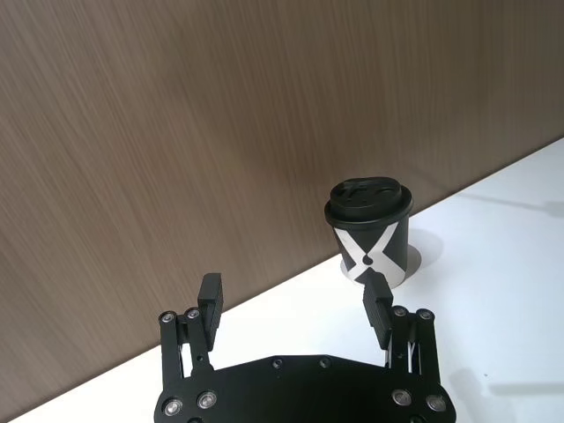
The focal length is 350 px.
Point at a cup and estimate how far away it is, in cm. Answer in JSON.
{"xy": [367, 209], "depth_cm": 33.0}
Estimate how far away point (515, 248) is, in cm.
39.1
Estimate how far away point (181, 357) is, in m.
0.147
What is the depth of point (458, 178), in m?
0.530
